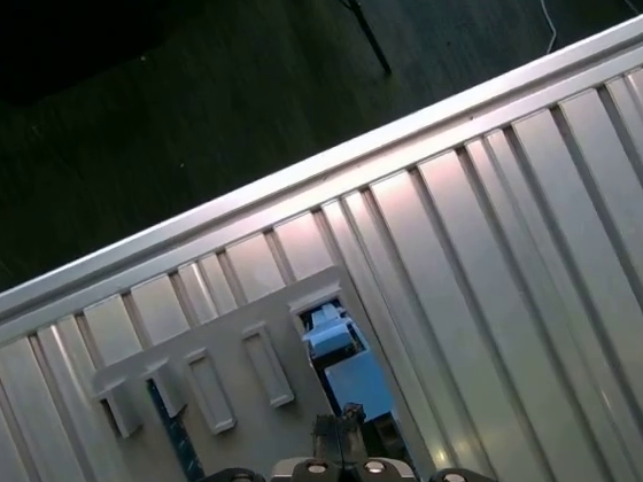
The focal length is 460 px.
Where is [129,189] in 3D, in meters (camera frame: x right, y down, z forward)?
(-0.498, -0.132, 1.157)

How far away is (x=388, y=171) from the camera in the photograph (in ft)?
1.137

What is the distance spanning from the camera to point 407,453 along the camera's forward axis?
18.9cm

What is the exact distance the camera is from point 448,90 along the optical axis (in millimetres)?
1201

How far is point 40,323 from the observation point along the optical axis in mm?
335

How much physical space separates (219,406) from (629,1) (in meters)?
1.475

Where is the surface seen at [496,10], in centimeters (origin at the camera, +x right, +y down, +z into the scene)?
(46.7, -61.4, 121.8)

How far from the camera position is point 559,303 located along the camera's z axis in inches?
13.49

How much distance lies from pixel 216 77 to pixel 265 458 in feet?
3.482

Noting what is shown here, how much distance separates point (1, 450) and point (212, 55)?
1.071m

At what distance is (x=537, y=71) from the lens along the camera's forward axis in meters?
0.350

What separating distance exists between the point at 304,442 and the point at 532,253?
219mm

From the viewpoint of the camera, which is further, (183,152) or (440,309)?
(183,152)

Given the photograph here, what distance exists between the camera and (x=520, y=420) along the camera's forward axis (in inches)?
13.34

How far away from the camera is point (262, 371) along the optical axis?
0.323m

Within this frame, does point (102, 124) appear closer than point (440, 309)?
No

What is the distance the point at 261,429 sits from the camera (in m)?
0.327

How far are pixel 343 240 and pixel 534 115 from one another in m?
0.174

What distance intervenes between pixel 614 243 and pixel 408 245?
15.7cm

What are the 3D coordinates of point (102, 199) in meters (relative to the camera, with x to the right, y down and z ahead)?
(-0.567, -0.109, 1.155)
